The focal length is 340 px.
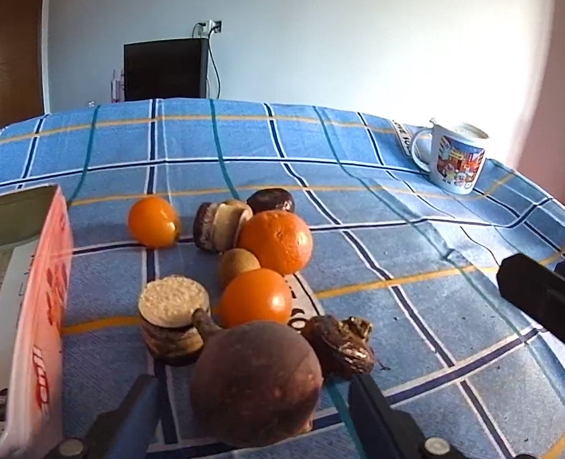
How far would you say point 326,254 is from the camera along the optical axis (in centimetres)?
24.7

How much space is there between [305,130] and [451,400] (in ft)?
1.280

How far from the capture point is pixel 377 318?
19.4cm

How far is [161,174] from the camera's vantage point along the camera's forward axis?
1.114 ft

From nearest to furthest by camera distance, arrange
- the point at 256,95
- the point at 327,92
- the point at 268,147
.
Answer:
the point at 268,147, the point at 327,92, the point at 256,95

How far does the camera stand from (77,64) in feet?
8.527

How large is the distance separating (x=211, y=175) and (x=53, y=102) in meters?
4.284

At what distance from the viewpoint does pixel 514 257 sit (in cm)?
10.5

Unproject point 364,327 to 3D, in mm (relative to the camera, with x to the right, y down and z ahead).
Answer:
(38, 44, 147)

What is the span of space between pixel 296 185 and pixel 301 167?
0.205 feet

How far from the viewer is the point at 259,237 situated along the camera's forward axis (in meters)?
0.204

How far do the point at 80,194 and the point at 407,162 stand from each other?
45.2 cm

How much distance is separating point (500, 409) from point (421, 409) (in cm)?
5.7

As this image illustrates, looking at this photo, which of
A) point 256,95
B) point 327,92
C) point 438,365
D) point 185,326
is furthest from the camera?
point 256,95

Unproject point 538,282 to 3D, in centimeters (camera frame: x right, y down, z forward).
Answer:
(9.2, 1.4, 9.5)

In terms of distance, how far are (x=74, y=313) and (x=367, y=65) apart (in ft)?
4.408

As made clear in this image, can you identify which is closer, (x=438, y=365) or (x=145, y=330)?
(x=145, y=330)

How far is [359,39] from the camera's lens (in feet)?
3.858

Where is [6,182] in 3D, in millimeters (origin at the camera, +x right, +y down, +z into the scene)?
(-311, -72, 291)

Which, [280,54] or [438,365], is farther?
[280,54]

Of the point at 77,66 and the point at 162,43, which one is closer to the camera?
the point at 162,43

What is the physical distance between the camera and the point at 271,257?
0.201 m

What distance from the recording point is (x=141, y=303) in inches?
5.47
